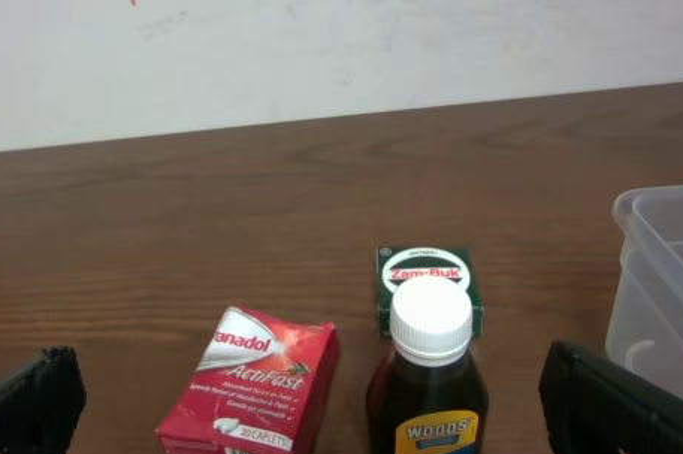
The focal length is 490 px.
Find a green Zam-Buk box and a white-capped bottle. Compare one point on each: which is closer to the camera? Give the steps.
Green Zam-Buk box: at (425, 260), depth ≈ 32.8 cm
White-capped bottle: at (431, 374), depth ≈ 18.2 cm
Depths: 18.2 < 32.8
Answer: white-capped bottle
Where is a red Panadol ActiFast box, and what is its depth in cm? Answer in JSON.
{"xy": [251, 384], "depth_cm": 25.0}
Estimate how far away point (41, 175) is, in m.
0.579
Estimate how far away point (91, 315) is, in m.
0.363
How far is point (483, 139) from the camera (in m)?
0.520
